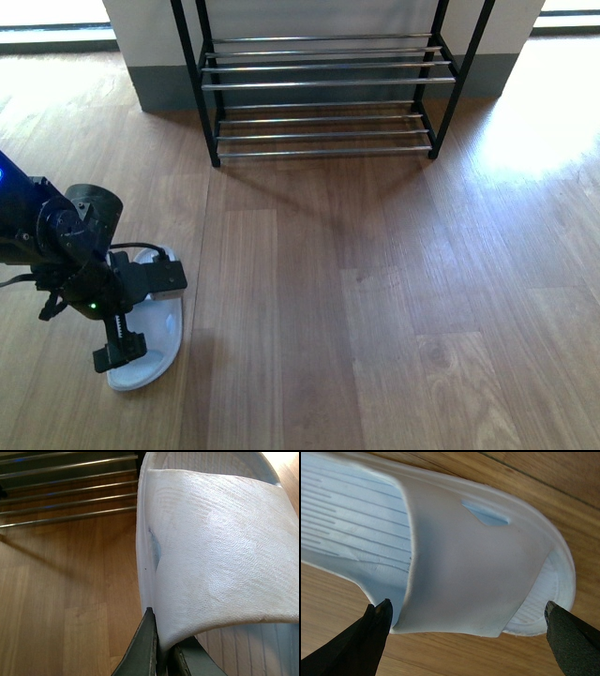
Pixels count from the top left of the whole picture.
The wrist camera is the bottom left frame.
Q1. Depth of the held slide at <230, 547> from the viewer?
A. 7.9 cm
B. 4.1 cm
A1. A

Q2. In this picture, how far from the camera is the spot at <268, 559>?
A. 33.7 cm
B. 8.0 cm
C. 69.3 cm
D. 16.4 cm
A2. B

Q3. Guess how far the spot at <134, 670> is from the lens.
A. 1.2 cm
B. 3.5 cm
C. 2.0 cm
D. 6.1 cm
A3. D

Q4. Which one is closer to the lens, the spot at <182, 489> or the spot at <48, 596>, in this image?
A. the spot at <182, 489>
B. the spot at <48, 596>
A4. A

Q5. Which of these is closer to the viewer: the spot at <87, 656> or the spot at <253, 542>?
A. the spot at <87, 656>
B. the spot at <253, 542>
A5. B

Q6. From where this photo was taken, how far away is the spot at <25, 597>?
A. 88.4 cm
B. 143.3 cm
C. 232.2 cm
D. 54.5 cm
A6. D

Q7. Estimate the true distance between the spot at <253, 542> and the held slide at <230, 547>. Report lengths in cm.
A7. 1.1 cm

